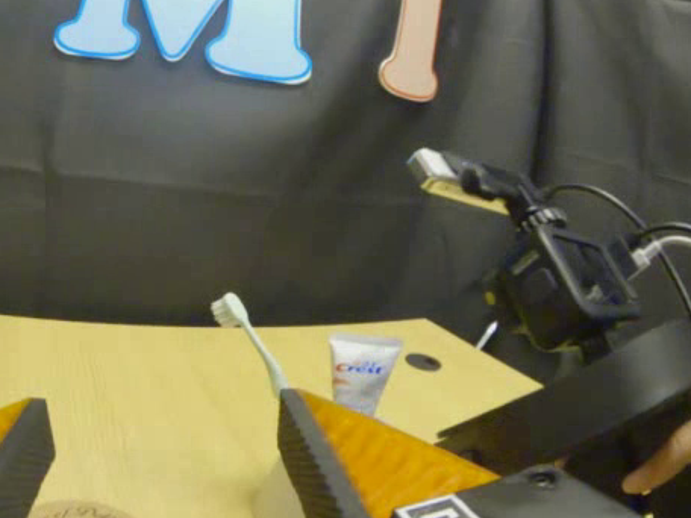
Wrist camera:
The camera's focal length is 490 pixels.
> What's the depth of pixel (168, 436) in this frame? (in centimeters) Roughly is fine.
43
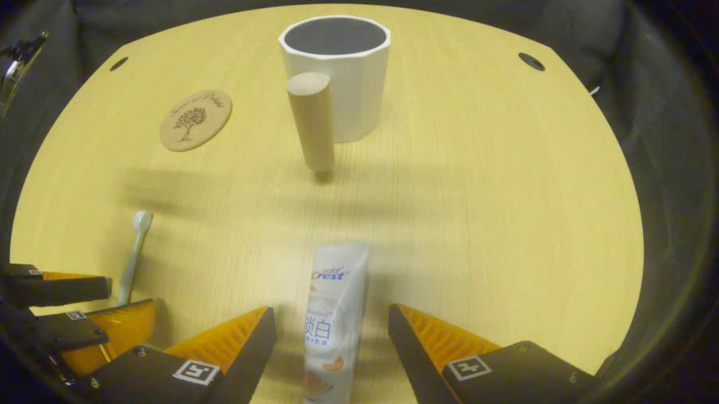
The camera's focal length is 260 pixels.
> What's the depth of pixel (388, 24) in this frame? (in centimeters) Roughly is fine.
33
